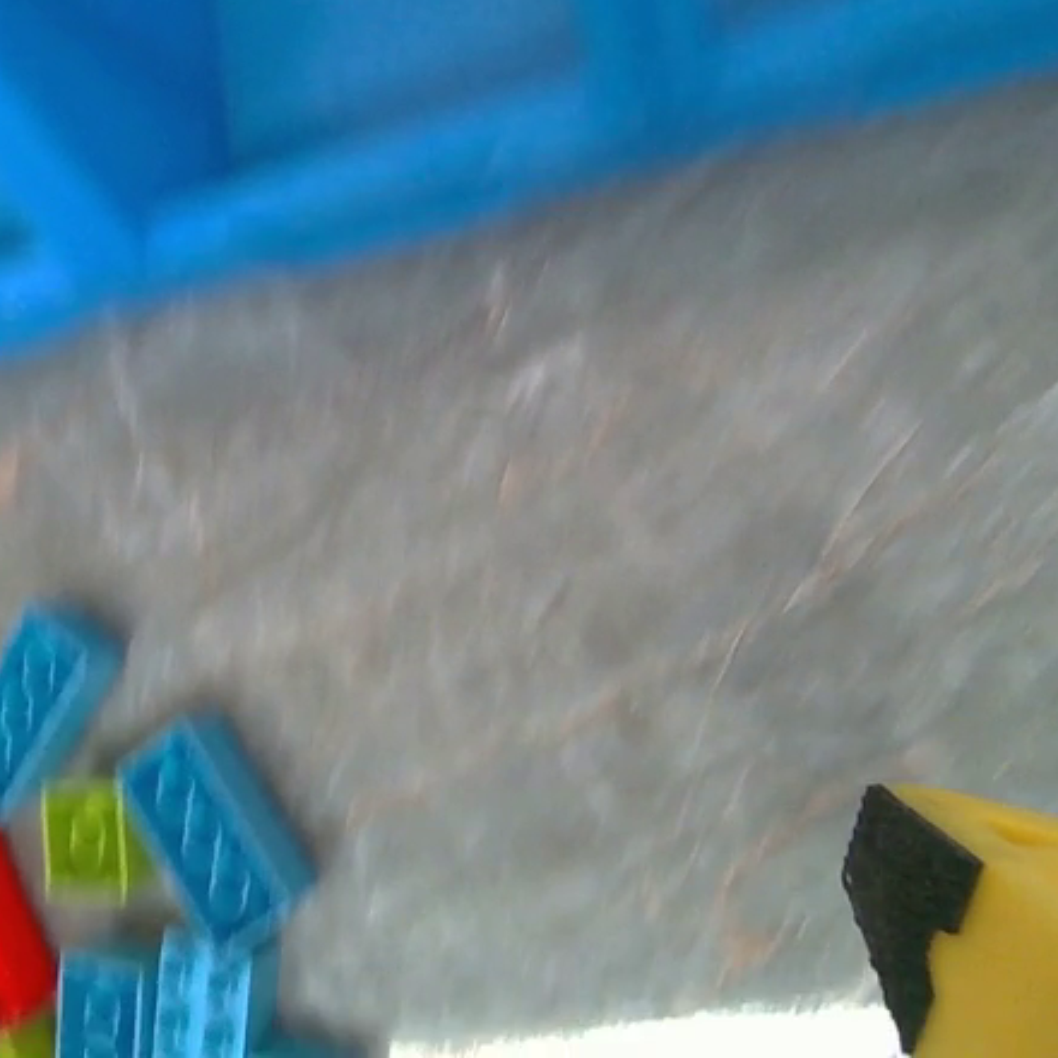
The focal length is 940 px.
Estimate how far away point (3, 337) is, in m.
0.307
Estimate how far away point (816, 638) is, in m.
0.244
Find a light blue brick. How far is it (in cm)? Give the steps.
Pixel: (212, 987)
Edges: (159, 993), (274, 1001)
Size in pixels = sqrt((274 - 159)^2 + (1001 - 993)^2) = 115 px
Physical size ≈ 3.5 cm
Distance = focal length * physical size / size in pixels = 940 * 3.5 / 115 = 28.6 cm
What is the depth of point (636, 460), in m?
0.264
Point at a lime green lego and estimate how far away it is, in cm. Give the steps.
Pixel: (94, 859)
Edges: (93, 780), (100, 895)
Size in pixels = sqrt((100 - 93)^2 + (895 - 780)^2) = 115 px
Physical size ≈ 3.5 cm
Distance = focal length * physical size / size in pixels = 940 * 3.5 / 115 = 28.6 cm
